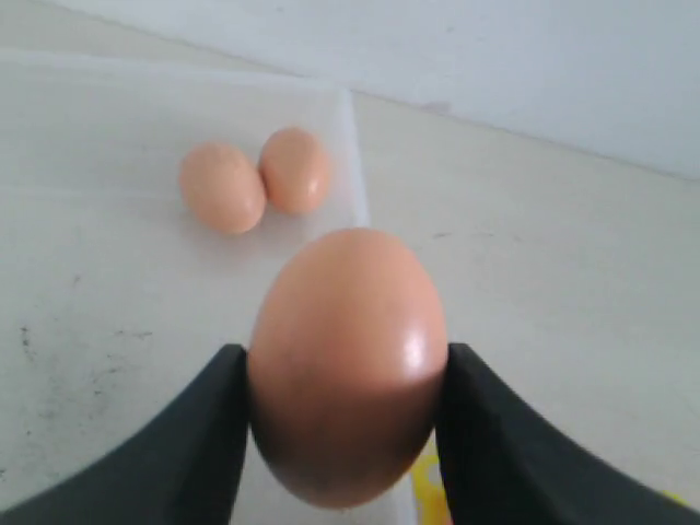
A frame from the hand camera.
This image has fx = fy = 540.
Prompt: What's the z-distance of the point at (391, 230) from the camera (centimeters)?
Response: Close to 34.8 cm.

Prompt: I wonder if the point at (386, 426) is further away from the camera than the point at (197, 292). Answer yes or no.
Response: No.

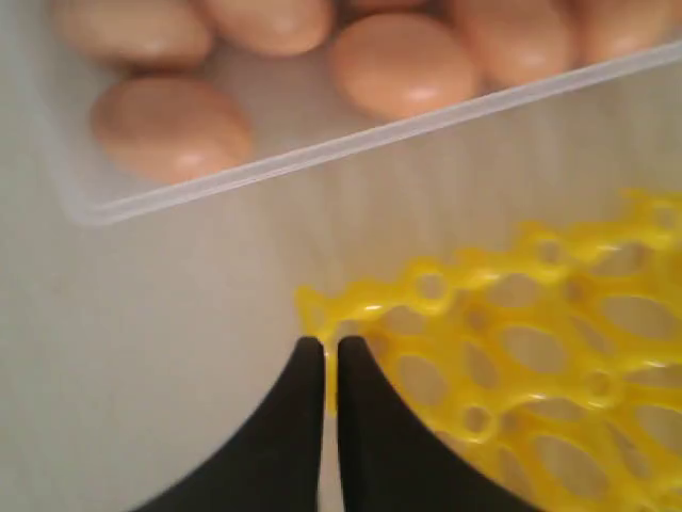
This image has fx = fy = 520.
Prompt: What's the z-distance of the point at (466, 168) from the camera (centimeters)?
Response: Close to 24.2 cm.

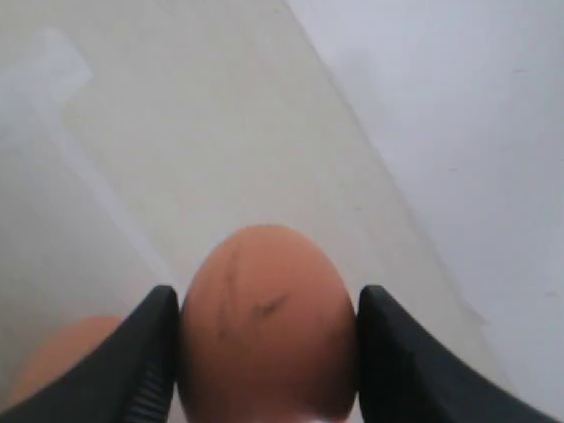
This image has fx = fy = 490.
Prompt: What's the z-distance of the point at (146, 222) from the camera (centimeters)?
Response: Close to 23.4 cm.

